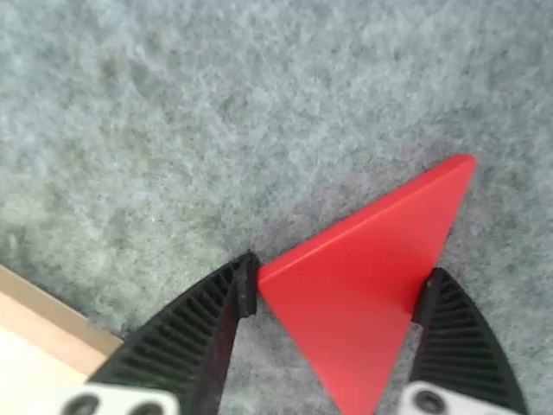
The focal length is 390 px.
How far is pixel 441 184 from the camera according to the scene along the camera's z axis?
112 mm

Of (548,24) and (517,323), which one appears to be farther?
(517,323)

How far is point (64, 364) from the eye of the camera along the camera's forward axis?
12.2cm

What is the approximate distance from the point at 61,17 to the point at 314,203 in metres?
0.083

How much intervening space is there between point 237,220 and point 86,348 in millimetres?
56

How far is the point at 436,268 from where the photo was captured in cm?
11.9

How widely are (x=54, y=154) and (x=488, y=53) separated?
123 millimetres

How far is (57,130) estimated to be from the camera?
109mm

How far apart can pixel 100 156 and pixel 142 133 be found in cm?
1.4

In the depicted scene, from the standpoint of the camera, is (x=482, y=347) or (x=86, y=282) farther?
(x=86, y=282)

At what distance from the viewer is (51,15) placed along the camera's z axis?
9.9 centimetres

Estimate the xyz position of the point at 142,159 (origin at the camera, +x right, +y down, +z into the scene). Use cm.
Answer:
(-3.7, -1.3, 11.2)

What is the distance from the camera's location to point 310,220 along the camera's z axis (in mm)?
121

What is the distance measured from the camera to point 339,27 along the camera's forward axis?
0.333 ft

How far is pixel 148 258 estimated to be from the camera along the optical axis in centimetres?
12.1

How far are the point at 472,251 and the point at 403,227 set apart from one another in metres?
0.029

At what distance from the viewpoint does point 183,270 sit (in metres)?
0.123

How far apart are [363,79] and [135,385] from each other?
0.092 meters

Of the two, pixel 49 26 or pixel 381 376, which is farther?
pixel 381 376

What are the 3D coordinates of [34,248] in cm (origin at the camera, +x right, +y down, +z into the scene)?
(-7.1, 1.3, 11.8)

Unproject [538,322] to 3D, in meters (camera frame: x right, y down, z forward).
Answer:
(0.092, 0.041, 0.136)
